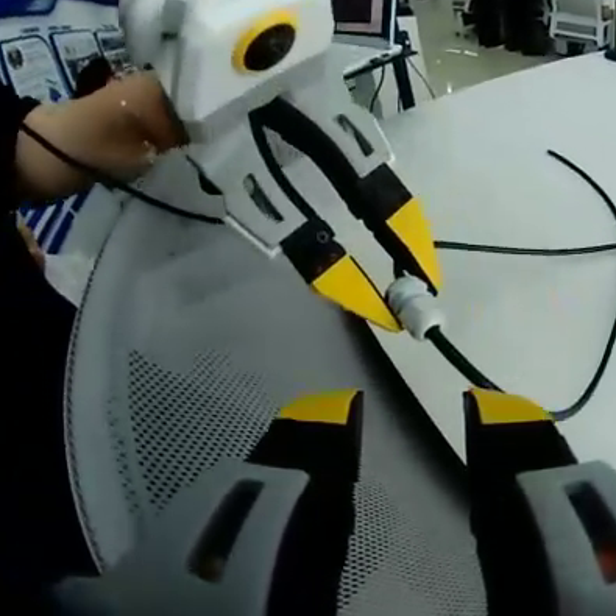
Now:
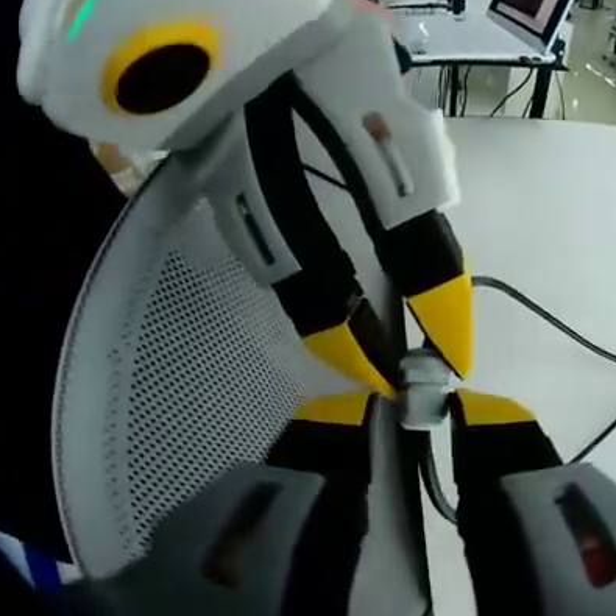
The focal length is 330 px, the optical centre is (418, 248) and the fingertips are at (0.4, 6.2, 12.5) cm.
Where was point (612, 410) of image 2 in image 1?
[611, 294]
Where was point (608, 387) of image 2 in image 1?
[589, 276]
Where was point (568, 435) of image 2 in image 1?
[580, 350]
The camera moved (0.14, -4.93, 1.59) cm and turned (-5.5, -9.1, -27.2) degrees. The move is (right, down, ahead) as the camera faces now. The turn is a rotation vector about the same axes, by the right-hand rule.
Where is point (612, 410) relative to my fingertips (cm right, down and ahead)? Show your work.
Same point in image 1: (611, 294)
Lens distortion: too large to triangulate
Estimated depth ≈ 25.8 cm
Right of the camera ≈ 19.3 cm
Down from the camera ≈ 16.2 cm
From the fingertips = (right, down, depth) − fingertips = (19.3, 16.2, 25.8) − (0.4, 6.2, 12.5) = (18.9, 10.0, 13.3) cm
Between the fingers? no
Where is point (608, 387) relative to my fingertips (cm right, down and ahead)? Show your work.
Same point in image 1: (589, 276)
Lens distortion: too large to triangulate
Estimated depth ≈ 27.4 cm
Right of the camera ≈ 19.4 cm
Down from the camera ≈ 14.2 cm
From the fingertips = (right, down, depth) − fingertips = (19.4, 14.2, 27.4) − (0.4, 6.2, 12.5) = (19.0, 8.0, 14.9) cm
Between the fingers? no
